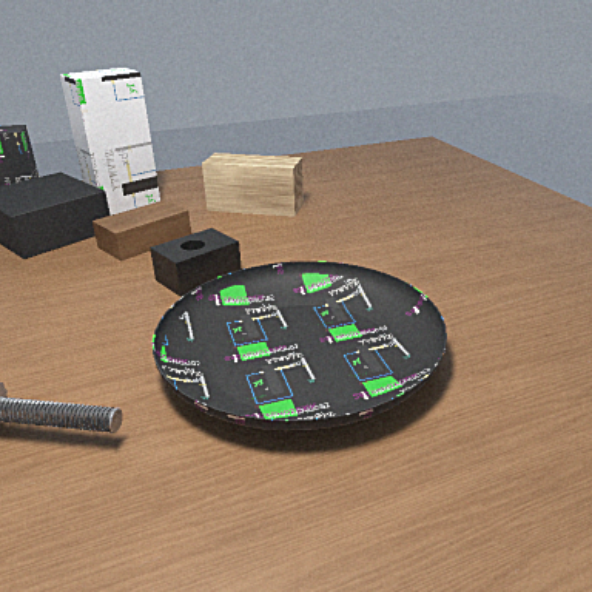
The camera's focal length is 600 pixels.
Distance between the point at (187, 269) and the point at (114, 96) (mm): 265
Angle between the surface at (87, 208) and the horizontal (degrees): 90
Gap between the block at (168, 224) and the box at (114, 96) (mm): 72
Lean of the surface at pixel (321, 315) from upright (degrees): 90
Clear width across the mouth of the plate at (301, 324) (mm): 217
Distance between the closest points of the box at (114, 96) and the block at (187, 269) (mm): 187
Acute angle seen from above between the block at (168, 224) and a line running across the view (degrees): 43
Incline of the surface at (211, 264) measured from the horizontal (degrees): 90
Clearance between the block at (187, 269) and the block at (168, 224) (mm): 62
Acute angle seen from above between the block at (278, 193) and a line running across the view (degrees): 14
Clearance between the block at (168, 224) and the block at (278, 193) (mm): 58
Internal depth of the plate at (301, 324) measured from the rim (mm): 25
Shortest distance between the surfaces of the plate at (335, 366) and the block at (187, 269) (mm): 37
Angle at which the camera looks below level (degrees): 29
